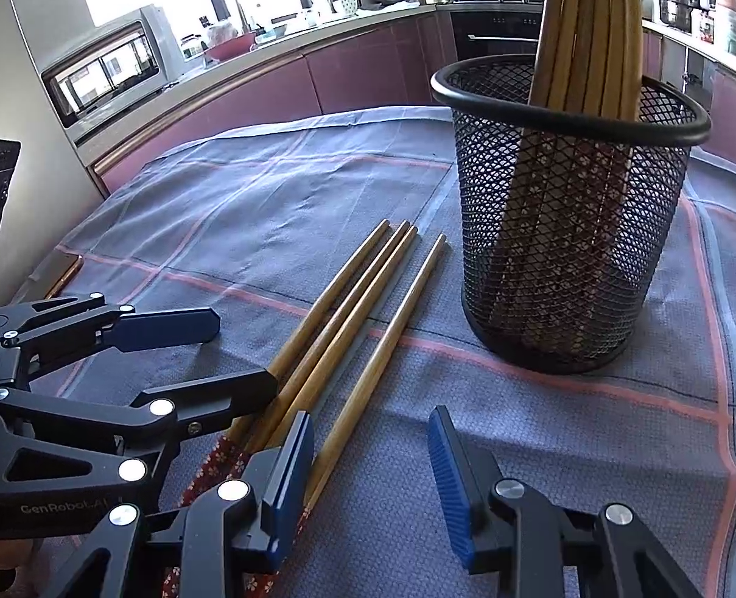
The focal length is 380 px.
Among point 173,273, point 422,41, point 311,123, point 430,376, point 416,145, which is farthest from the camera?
point 422,41

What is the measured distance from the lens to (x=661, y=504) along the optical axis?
0.08 meters

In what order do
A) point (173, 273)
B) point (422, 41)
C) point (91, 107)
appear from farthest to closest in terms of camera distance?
point (422, 41) → point (91, 107) → point (173, 273)

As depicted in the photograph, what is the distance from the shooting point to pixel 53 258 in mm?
314

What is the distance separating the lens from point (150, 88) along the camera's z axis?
2.242 ft

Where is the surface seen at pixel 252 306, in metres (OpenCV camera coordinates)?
(-0.059, 0.003, 0.184)

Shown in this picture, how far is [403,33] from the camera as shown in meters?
1.49

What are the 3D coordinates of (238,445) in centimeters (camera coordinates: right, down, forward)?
(-4.8, 5.3, 12.5)

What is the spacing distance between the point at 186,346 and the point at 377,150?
0.654 ft

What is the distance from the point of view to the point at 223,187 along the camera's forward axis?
0.30m

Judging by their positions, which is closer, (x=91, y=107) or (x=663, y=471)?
(x=663, y=471)

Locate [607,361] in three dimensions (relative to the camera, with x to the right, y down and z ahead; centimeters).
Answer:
(9.1, 2.2, 11.9)

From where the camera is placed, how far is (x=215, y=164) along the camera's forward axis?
34.8 centimetres

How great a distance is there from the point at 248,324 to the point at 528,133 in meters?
0.15

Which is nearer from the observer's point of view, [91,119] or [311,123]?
[311,123]

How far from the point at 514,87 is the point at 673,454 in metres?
0.14

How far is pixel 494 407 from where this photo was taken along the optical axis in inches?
4.74

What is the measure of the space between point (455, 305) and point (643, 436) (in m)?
0.09

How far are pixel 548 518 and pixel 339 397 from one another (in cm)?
8.9

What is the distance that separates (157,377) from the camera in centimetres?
16.4

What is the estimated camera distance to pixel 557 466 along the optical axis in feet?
0.32

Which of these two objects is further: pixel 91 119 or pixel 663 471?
pixel 91 119

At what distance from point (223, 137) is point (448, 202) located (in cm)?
31.5
